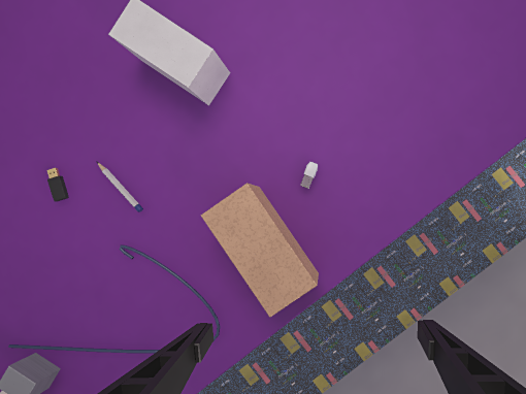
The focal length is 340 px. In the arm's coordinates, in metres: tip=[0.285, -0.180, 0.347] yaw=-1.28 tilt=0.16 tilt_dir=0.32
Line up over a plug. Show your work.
Plug: at (309, 174)
Going straight down, the gripper lands at: (323, 248)
Gap right in the image ≈ -0.014 m
Gap up in the image ≈ 0.096 m
Image right, in the arm's axes = (cos(yaw), sin(yaw)) = (cos(-1.28), sin(-1.28)) = (0.287, -0.958)
Image up, in the arm's axes = (-sin(yaw), cos(yaw)) = (0.958, 0.287)
Move = gap right * image right + gap up * image up = -0.014 * (0.287, -0.958) + 0.096 * (0.958, 0.287) = (0.088, 0.041) m
Goal = tip + move = (0.285, -0.180) + (0.088, 0.041) = (0.373, -0.139) m
Distance to move = sqrt(0.088^2 + 0.041^2) = 0.097 m
Lined up already (within 0.02 m)? 0.097 >= 0.02, so no
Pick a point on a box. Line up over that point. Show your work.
Box: at (261, 248)
Going straight down, the gripper lands at: (323, 248)
Gap right in the image ≈ -0.068 m
Gap up in the image ≈ 0.010 m
Image right, in the arm's axes = (cos(yaw), sin(yaw)) = (cos(-1.28), sin(-1.28)) = (0.287, -0.958)
Image up, in the arm's axes = (-sin(yaw), cos(yaw)) = (0.958, 0.287)
Move = gap right * image right + gap up * image up = -0.068 * (0.287, -0.958) + 0.010 * (0.958, 0.287) = (-0.010, 0.068) m
Goal = tip + move = (0.285, -0.180) + (-0.010, 0.068) = (0.275, -0.112) m
Distance to move = sqrt((-0.010)^2 + 0.068^2) = 0.069 m
Lined up already (within 0.02 m)? 0.069 >= 0.02, so no
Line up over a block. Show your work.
Block: at (170, 51)
Going straight down, the gripper lands at: (323, 248)
Gap right in the image ≈ -0.166 m
Gap up in the image ≈ 0.237 m
Image right, in the arm's axes = (cos(yaw), sin(yaw)) = (cos(-1.28), sin(-1.28)) = (0.287, -0.958)
Image up, in the arm's axes = (-sin(yaw), cos(yaw)) = (0.958, 0.287)
Move = gap right * image right + gap up * image up = -0.166 * (0.287, -0.958) + 0.237 * (0.958, 0.287) = (0.179, 0.227) m
Goal = tip + move = (0.285, -0.180) + (0.179, 0.227) = (0.464, 0.047) m
Distance to move = sqrt(0.179^2 + 0.227^2) = 0.289 m
Lined up already (within 0.02 m)? 0.289 >= 0.02, so no
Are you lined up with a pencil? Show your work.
Pencil: at (121, 188)
Going straight down, the gripper lands at: (323, 248)
Gap right in the image ≈ -0.267 m
Gap up in the image ≈ 0.087 m
Image right, in the arm's axes = (cos(yaw), sin(yaw)) = (cos(-1.28), sin(-1.28)) = (0.287, -0.958)
Image up, in the arm's axes = (-sin(yaw), cos(yaw)) = (0.958, 0.287)
Move = gap right * image right + gap up * image up = -0.267 * (0.287, -0.958) + 0.087 * (0.958, 0.287) = (0.007, 0.281) m
Goal = tip + move = (0.285, -0.180) + (0.007, 0.281) = (0.292, 0.101) m
Distance to move = sqrt(0.007^2 + 0.281^2) = 0.281 m
Lined up (within 0.02 m)? 0.281 >= 0.02, so no
